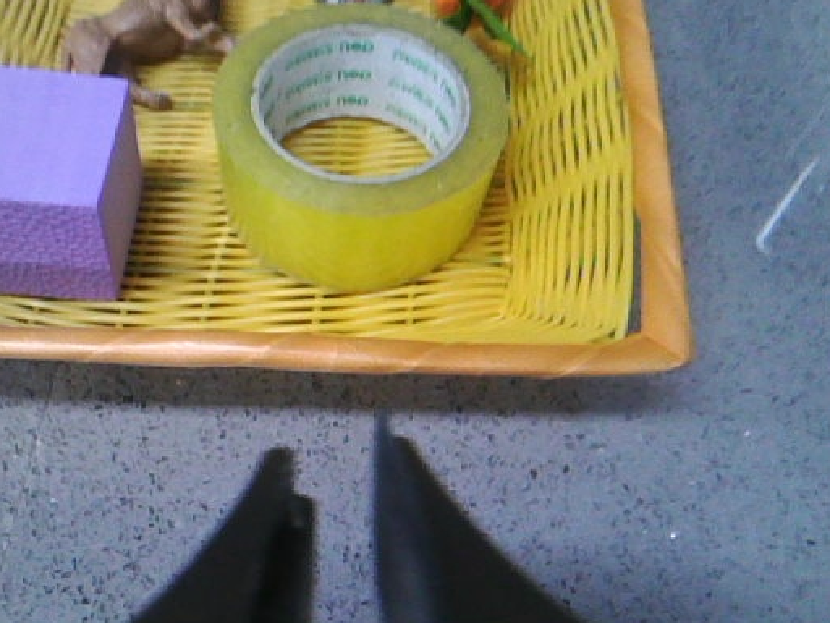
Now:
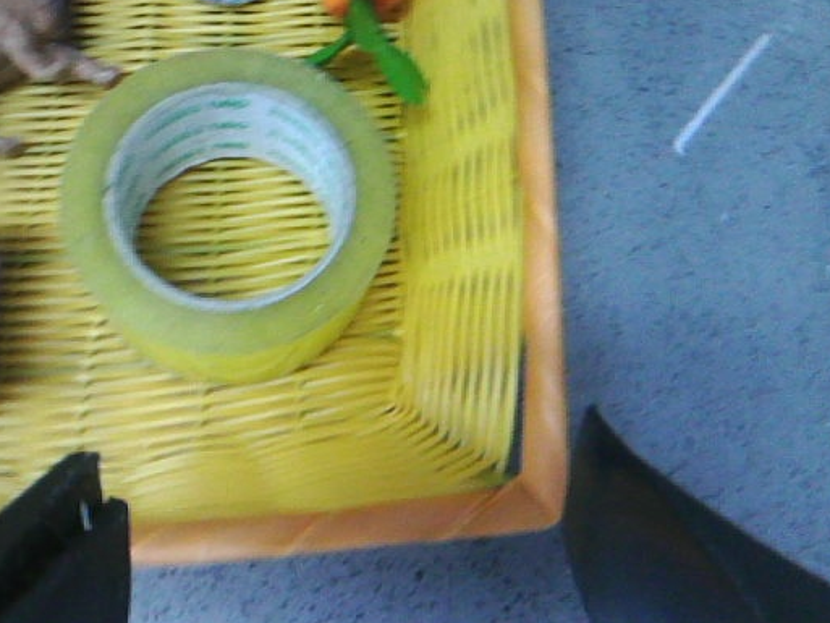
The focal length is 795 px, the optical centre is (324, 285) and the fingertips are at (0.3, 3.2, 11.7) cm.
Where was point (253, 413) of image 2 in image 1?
[368, 316]
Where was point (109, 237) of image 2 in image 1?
[254, 123]
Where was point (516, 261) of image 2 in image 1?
[626, 162]
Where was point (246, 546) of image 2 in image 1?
[374, 354]
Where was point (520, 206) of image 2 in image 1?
[626, 117]
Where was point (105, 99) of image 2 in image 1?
[254, 33]
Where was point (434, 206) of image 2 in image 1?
[540, 149]
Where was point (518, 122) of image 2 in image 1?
[620, 53]
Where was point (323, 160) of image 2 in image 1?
[438, 94]
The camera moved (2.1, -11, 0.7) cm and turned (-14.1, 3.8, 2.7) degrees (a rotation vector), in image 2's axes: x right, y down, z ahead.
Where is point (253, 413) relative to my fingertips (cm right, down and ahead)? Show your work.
Same point in image 1: (368, 316)
Lens distortion: small
Without the rotation = (368, 316) rotated by (14.1, -3.8, -2.7) degrees = (312, 117)
Disparity in y = 117 - 413 = -296 px
Pixels from centre = 117 - 285 = -168 px
Depth = (focal length * move down - pixels from centre * move ahead) / disparity = (795 * (-11) - (-168) * 0.7) / (-296) = (-8745 - (-117.6)) / (-296) = -8627.4 / (-296) = 29.1 cm
Right of the camera = (x - centre x) * depth / focal length = (253 - 324) * 29.1 / 795 = -2.6 cm
Down from the camera = (y - centre y) * depth / focal length = (413 - 285) * 29.1 / 795 = 4.7 cm
From the fingertips = (right, down, depth) - fingertips = (-2.6, 4.7, 29.1) - (0.3, 3.2, 11.7) = (-2.9, 1.5, 17.4) cm
Is that point where the fingertips would close? no
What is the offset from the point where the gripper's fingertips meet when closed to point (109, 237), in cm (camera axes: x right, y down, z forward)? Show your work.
Same point in image 1: (254, 123)
Lens distortion: small
Without the rotation = (254, 123) rotated by (14.1, -3.8, -2.7) degrees = (179, -93)
Disparity in y = -93 - 237 = -330 px
Pixels from centre = -93 - 285 = -378 px
Depth = (focal length * move down - pixels from centre * move ahead) / disparity = (795 * (-11) - (-378) * 0.7) / (-330) = (-8745 - (-264.6)) / (-330) = -8480.4 / (-330) = 25.7 cm
Right of the camera = (x - centre x) * depth / focal length = (109 - 324) * 25.7 / 795 = -7.0 cm
Down from the camera = (y - centre y) * depth / focal length = (237 - 285) * 25.7 / 795 = -1.6 cm
From the fingertips = (right, down, depth) - fingertips = (-7.0, -1.6, 25.7) - (0.3, 3.2, 11.7) = (-7.3, -4.8, 14.0) cm
Is that point where the fingertips would close? no
